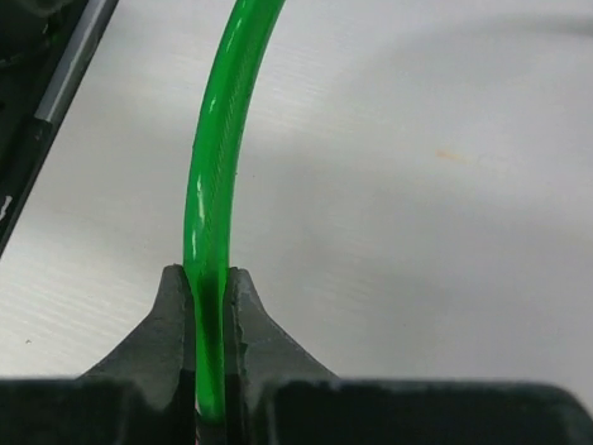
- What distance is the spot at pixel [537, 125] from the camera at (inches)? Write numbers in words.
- Twelve inches
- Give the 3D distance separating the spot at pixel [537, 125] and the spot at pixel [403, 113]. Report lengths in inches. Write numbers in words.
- Three inches
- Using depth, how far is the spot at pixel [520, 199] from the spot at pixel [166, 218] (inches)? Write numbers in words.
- Seven inches
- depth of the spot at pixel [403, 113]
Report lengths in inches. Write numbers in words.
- Twelve inches
